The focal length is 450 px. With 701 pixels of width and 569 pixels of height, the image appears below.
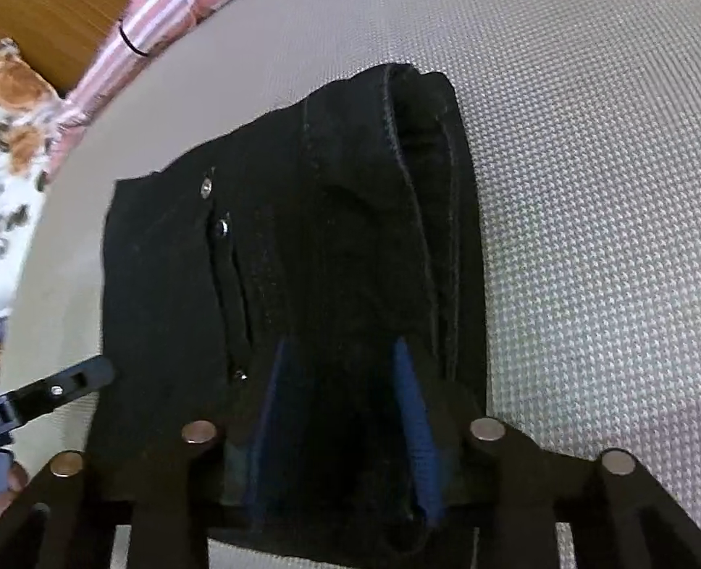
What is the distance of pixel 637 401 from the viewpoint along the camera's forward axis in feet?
0.369

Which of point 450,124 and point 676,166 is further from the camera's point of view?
point 450,124

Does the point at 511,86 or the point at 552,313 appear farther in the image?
the point at 511,86

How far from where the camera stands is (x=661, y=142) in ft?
0.414

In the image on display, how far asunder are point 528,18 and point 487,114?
0.061 m

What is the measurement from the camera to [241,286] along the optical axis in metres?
0.171

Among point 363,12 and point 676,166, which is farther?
point 363,12

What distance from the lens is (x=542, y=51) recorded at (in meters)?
0.167

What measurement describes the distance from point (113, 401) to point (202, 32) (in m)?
0.398

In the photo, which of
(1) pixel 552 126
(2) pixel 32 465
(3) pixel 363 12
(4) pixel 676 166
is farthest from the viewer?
(2) pixel 32 465

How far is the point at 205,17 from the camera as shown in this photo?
0.433 metres

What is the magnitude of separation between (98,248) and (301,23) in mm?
295

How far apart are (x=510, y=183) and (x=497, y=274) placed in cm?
3.7

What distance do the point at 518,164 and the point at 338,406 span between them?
11.2 centimetres

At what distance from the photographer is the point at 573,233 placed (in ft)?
0.463

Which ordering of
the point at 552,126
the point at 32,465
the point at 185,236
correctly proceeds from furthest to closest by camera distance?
the point at 32,465 → the point at 185,236 → the point at 552,126

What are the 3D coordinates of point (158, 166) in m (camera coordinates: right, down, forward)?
(-0.171, -0.102, 0.361)

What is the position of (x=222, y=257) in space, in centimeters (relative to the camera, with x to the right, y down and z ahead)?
(-5.3, -1.1, 18.1)

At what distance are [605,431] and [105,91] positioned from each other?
701mm

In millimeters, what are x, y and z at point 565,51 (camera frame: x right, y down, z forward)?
(96, -99, 160)

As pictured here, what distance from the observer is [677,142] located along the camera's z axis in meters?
0.122

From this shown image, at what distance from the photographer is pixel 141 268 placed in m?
0.235

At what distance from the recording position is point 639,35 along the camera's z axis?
13.8 cm
